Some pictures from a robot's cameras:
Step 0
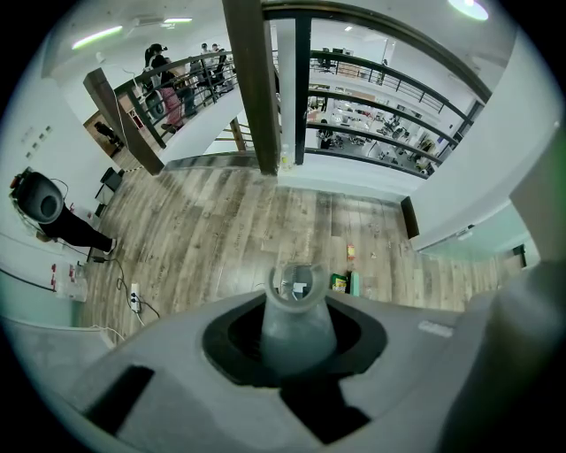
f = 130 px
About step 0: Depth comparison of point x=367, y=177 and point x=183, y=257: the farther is point x=367, y=177.
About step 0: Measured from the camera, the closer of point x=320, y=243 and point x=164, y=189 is point x=320, y=243.
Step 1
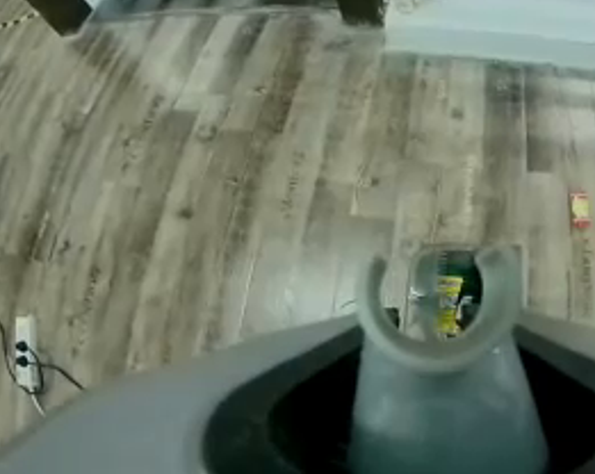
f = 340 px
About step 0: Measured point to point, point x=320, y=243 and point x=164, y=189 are 63.7 inches apart.
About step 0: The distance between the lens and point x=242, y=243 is 33.1 inches.
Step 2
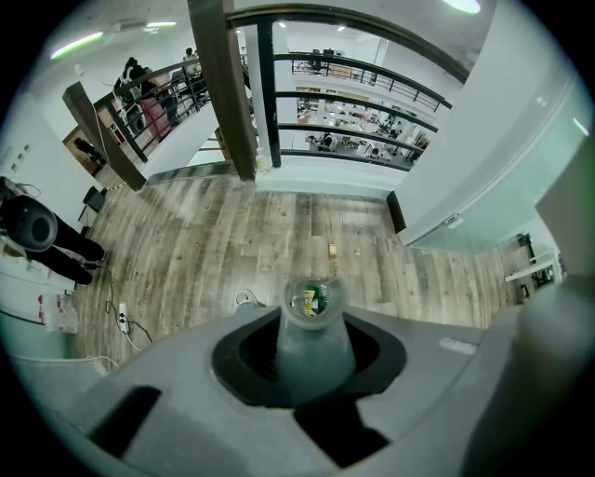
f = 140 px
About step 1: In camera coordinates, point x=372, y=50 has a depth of 36.5 inches.
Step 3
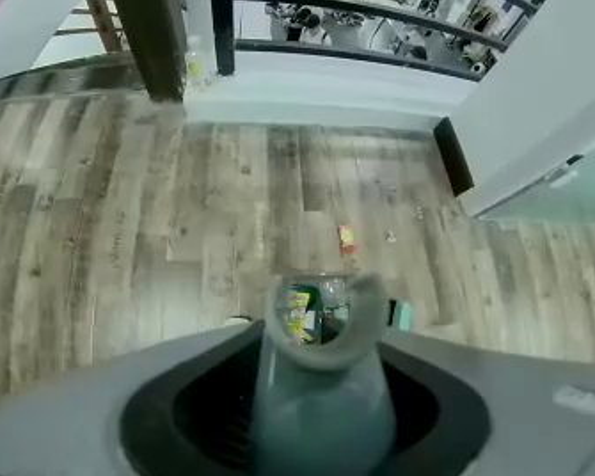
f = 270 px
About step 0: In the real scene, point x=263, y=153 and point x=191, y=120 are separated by 82.3 inches, point to point.
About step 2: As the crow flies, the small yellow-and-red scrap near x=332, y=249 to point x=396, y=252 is 18.6 inches.
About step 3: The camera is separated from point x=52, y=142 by 30.8 inches.
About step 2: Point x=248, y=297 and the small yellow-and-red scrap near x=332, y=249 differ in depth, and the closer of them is point x=248, y=297.
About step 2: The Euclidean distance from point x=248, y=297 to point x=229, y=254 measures 11.8 inches.
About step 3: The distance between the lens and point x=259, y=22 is 93.4 inches.
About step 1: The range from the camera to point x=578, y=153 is 26.1 inches.
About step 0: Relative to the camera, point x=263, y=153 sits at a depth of 34.6 inches.
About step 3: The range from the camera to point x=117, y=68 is 36.1 inches.
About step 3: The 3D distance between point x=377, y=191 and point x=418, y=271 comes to 12.6 inches.
